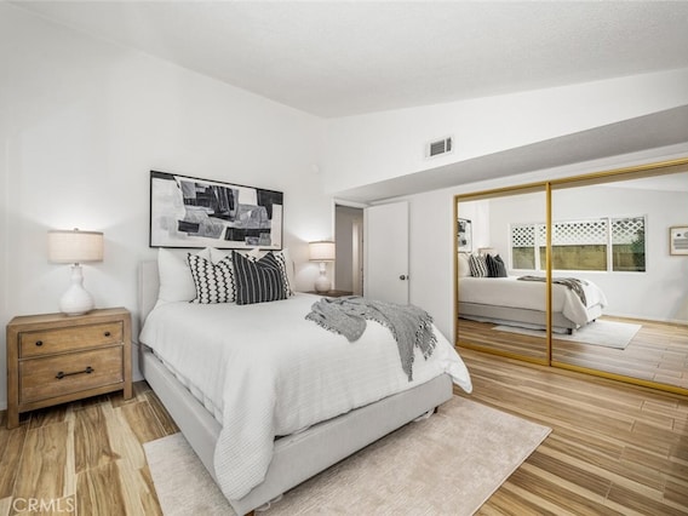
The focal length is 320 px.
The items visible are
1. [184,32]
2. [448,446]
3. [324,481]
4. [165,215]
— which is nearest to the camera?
[324,481]

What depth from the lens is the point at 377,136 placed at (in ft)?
12.9

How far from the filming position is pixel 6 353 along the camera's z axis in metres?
2.10

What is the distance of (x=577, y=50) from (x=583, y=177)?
5.34ft

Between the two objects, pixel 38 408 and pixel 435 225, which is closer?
pixel 38 408

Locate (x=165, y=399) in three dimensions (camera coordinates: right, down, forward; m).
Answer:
(-1.20, 0.94, 2.09)

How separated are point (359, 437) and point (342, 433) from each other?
0.49ft

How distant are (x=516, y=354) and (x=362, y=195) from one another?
2836 millimetres

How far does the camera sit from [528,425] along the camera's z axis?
7.44 feet

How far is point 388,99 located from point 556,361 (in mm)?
3280

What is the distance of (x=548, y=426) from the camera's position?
2267 mm

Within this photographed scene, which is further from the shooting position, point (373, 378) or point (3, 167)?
point (3, 167)

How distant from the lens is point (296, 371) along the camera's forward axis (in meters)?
1.48

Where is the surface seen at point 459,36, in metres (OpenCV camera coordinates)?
(0.75, -1.44, 2.14)

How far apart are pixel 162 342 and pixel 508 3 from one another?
305 centimetres

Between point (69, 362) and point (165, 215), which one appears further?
point (165, 215)

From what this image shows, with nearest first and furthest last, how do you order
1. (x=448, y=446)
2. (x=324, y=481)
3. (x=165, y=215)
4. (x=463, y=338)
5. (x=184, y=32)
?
(x=324, y=481)
(x=448, y=446)
(x=184, y=32)
(x=165, y=215)
(x=463, y=338)

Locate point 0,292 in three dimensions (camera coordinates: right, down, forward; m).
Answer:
(-2.58, 0.26, 2.29)

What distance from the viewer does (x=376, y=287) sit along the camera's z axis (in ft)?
16.6

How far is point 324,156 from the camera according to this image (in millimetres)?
4593

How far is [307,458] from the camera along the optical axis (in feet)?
4.91

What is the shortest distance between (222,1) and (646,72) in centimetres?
287

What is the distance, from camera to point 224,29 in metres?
2.45
